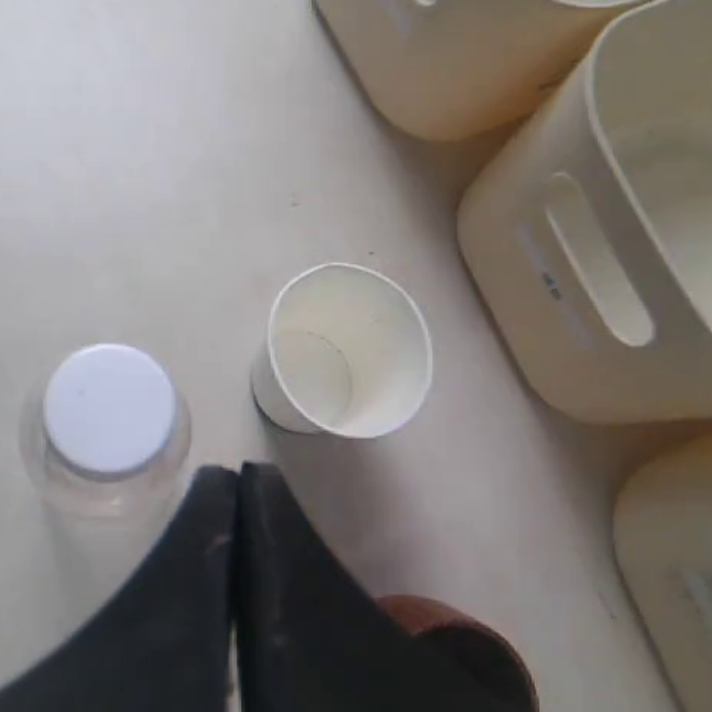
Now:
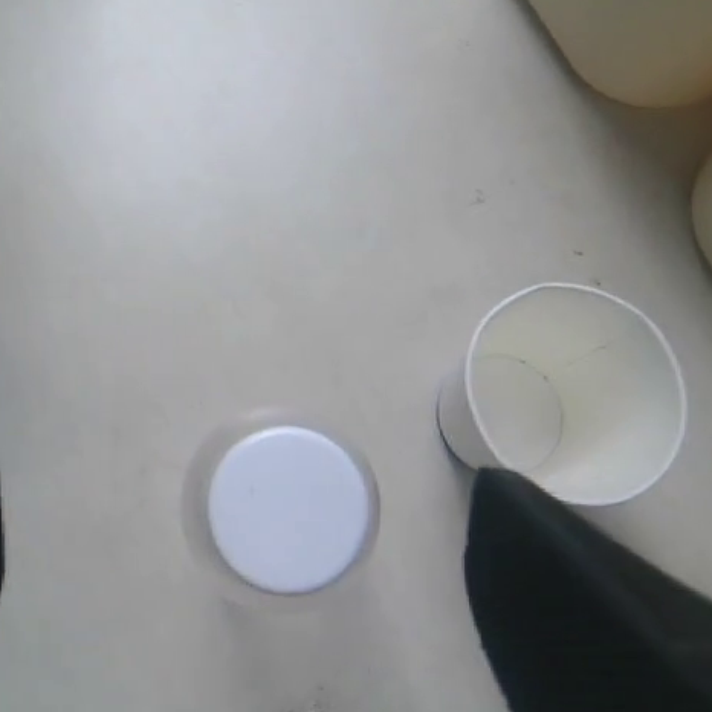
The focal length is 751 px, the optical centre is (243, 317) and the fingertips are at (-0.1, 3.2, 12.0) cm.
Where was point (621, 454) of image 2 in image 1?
[388, 403]
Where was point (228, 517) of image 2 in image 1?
[60, 412]
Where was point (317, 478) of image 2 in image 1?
[135, 384]
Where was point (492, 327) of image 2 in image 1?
[290, 298]
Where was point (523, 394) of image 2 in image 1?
[321, 365]
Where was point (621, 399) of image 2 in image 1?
[390, 361]
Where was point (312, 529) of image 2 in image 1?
[131, 422]
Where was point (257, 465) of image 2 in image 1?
[87, 373]
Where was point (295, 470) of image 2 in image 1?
[117, 377]
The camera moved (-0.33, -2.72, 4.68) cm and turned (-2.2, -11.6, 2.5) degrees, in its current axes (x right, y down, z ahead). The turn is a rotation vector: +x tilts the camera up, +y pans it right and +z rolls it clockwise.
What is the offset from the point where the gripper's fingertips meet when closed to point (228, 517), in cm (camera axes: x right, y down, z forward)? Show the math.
In image 1: (60, 412)
Lens distortion: small
Without the rotation = (60, 412) rotated by (2.2, 11.6, -2.5) degrees = (219, 385)
Shift in y = 385 − 517 = -132 px
Pixels from centre = 385 − 317 = 68 px
Depth = (focal length × move down − pixels from centre × move ahead) / shift = (751 × (-2.72) − 68 × 4.68) / (-132) = (-2042.72 − 318.24) / (-132) = -2360.96 / (-132) = 17.9 cm
Right of the camera = (x − centre x) × depth / focal length = (228 − 243) × 17.9 / 751 = -0.4 cm
Down from the camera = (y − centre y) × depth / focal length = (517 − 317) × 17.9 / 751 = 4.8 cm
From the fingertips = (right, down, depth) − fingertips = (-0.4, 4.8, 17.9) − (-0.1, 3.2, 12.0) = (-0.3, 1.6, 5.9) cm
Between the fingers? no
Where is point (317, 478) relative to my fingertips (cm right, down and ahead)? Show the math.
In image 1: (135, 384)
Lens distortion: small
Without the rotation = (135, 384) rotated by (2.2, 11.6, -2.5) degrees = (290, 356)
Shift in y = 356 − 478 = -122 px
Pixels from centre = 356 − 317 = 39 px
Depth = (focal length × move down − pixels from centre × move ahead) / shift = (751 × (-2.72) − 39 × 4.68) / (-122) = (-2042.72 − 182.52) / (-122) = -2225.24 / (-122) = 18.2 cm
Right of the camera = (x − centre x) × depth / focal length = (317 − 243) × 18.2 / 751 = 1.8 cm
Down from the camera = (y − centre y) × depth / focal length = (478 − 317) × 18.2 / 751 = 3.9 cm
From the fingertips = (right, down, depth) − fingertips = (1.8, 3.9, 18.2) − (-0.1, 3.2, 12.0) = (1.9, 0.7, 6.2) cm
Between the fingers? no
